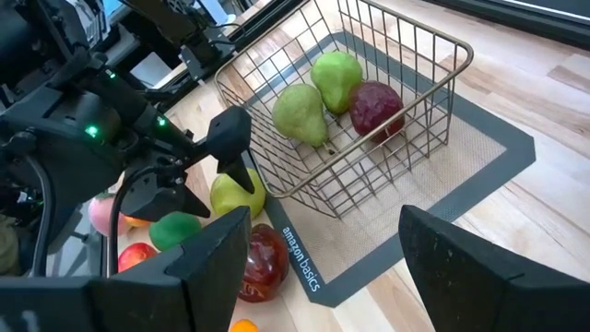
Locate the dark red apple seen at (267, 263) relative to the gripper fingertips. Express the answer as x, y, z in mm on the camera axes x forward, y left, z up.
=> (198, 45, -76)
